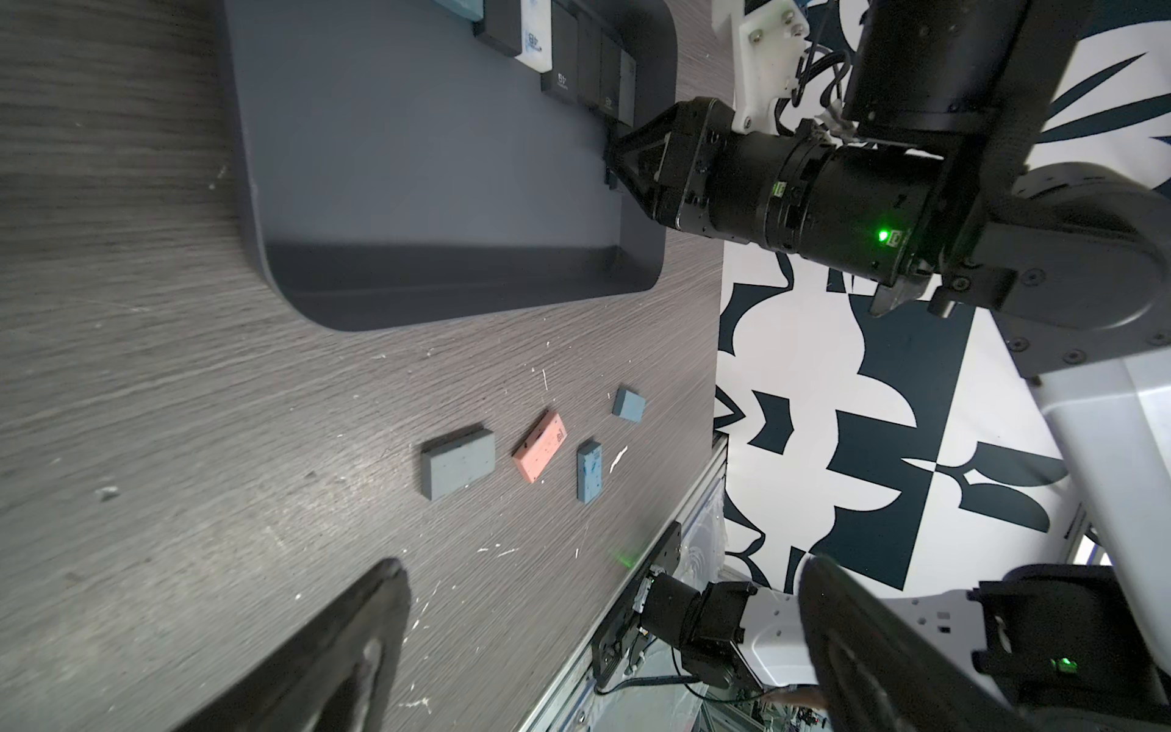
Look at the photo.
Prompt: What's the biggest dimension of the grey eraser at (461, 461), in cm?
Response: Along its longest axis, the grey eraser at (461, 461) measures 4.6cm.

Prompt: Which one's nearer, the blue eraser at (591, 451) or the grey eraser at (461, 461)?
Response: In the depth comparison of the blue eraser at (591, 451) and the grey eraser at (461, 461), the closer one is the grey eraser.

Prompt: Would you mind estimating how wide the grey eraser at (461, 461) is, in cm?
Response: The grey eraser at (461, 461) measures 2.8cm across.

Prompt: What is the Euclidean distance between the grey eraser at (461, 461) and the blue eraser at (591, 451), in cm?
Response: The real-world distance between the grey eraser at (461, 461) and the blue eraser at (591, 451) is approximately 14.4cm.

